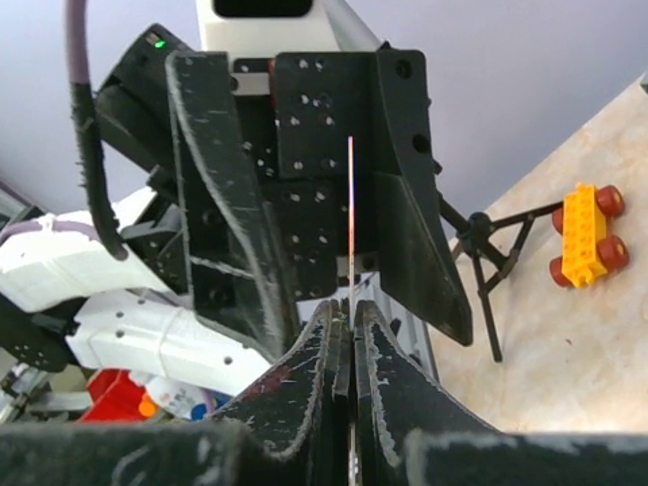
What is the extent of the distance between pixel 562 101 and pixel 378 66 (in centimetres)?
53.5

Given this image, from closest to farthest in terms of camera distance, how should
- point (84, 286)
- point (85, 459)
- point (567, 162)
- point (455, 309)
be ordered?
point (85, 459) < point (455, 309) < point (84, 286) < point (567, 162)

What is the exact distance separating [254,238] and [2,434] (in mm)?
149

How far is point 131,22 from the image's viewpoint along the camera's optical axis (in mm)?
646

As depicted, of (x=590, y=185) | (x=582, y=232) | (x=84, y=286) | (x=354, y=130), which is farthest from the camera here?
(x=590, y=185)

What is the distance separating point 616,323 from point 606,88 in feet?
1.154

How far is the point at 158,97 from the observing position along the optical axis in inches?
11.62

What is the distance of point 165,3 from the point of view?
0.634 m

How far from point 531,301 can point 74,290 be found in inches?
15.44

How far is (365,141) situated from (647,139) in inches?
16.79

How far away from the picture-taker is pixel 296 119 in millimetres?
234

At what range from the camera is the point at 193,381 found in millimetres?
526

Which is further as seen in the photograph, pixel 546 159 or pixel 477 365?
pixel 546 159

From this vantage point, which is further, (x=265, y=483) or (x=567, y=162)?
(x=567, y=162)

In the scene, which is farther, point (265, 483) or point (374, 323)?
point (374, 323)

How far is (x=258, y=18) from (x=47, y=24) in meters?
0.507

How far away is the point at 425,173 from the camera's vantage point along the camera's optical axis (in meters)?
0.212

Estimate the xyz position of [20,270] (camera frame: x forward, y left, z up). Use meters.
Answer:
(0.463, 0.231, -0.021)

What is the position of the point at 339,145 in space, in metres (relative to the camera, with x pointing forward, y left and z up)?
(0.239, -0.007, 0.040)

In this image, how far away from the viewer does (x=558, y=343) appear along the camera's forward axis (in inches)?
18.80

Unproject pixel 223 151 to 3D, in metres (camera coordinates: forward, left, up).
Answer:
(0.197, 0.033, 0.031)

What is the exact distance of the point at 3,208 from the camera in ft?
2.519

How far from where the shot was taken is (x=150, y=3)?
63.5 cm
